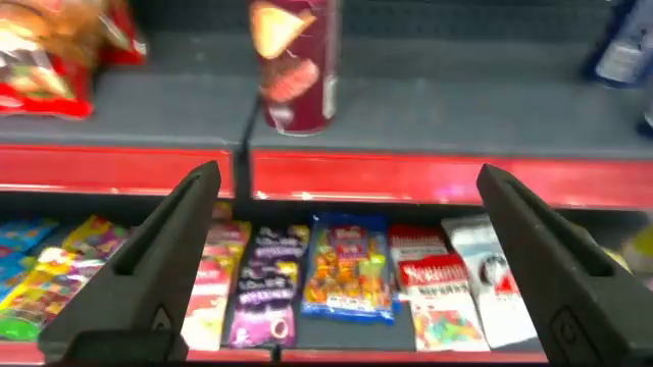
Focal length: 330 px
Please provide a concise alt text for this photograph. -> Two black gripper jaws extend towards a store shelf with red edging that holds colourful packets of sweets and snacks.
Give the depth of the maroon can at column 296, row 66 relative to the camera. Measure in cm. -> 25.2 centimetres
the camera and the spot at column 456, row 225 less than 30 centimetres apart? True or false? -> false
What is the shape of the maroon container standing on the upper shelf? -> The maroon container is cylindrical.
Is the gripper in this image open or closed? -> The gripper is open, with its two jaws held well apart.
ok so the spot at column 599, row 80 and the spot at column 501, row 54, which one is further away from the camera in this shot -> the spot at column 501, row 54
